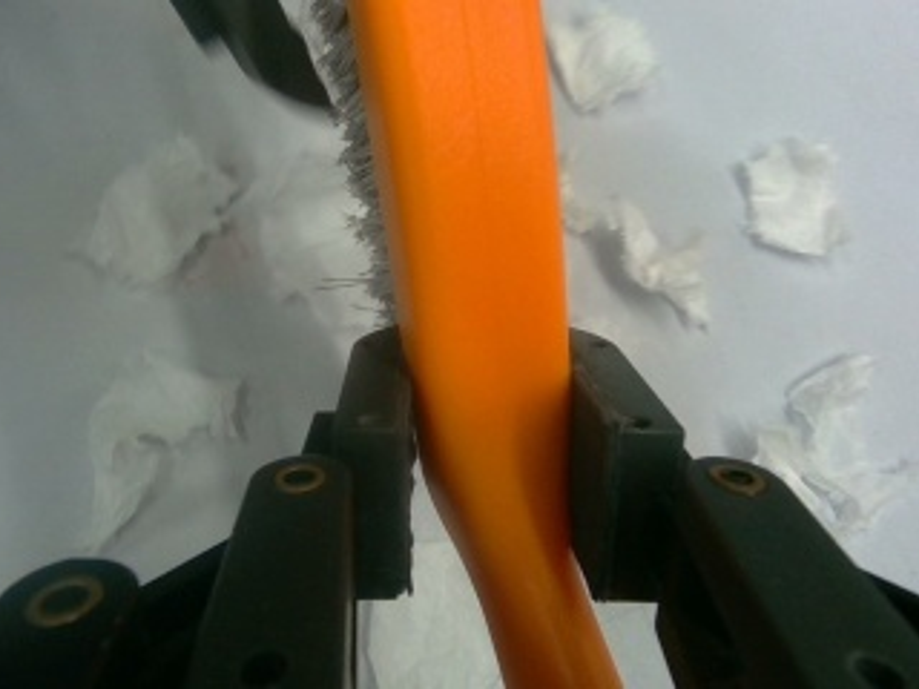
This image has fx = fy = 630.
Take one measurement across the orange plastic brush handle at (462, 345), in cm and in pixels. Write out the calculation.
True size: about 2.2 cm
Endpoints: (406, 352), (566, 333)
Size in the image = sqrt((566 - 406)^2 + (352 - 333)^2) = 161 px
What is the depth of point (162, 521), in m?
0.19
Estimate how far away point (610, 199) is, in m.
0.25
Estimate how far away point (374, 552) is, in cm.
7.8
